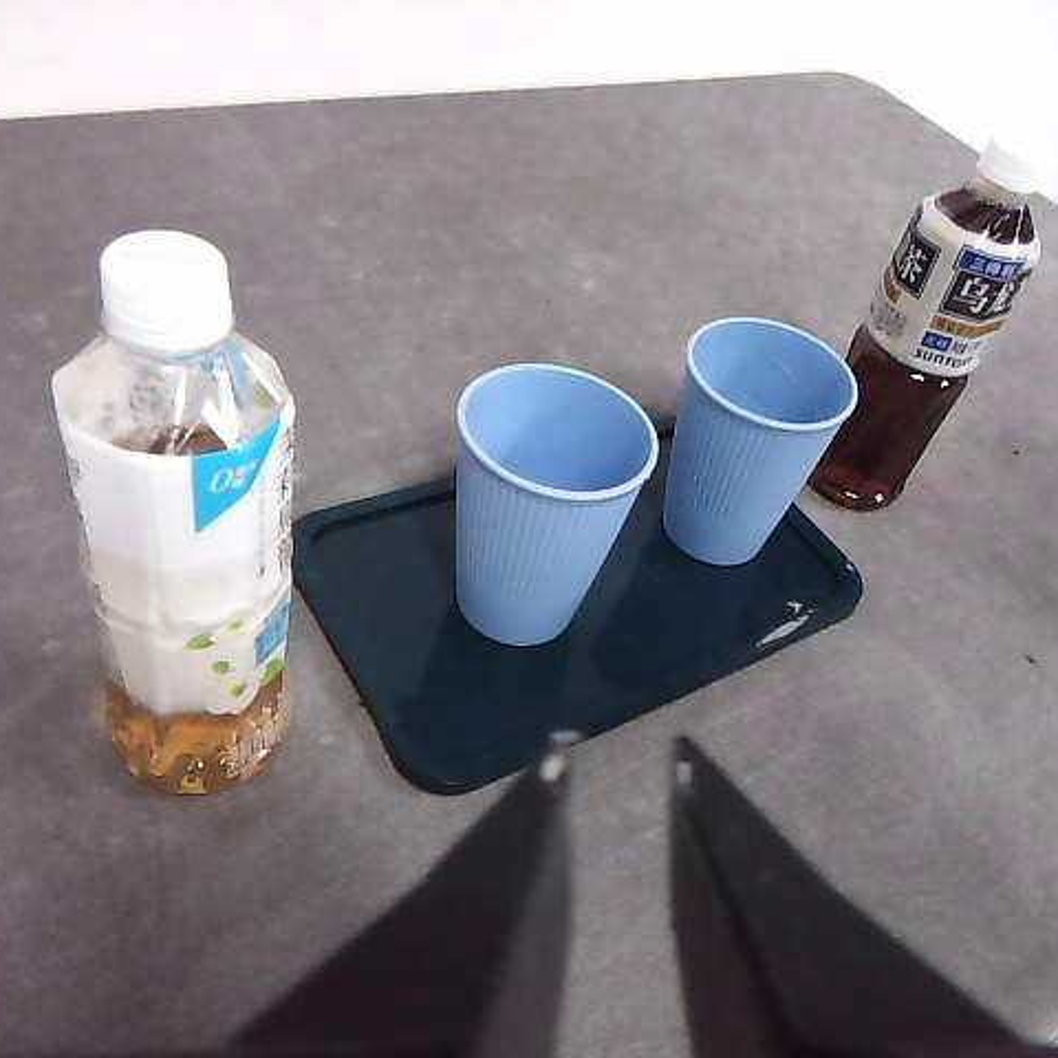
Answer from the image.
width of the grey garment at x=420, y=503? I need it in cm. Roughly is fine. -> Not in frame
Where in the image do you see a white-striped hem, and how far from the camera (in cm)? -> Can't see any white-striped hem
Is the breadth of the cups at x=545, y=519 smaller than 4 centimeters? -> No
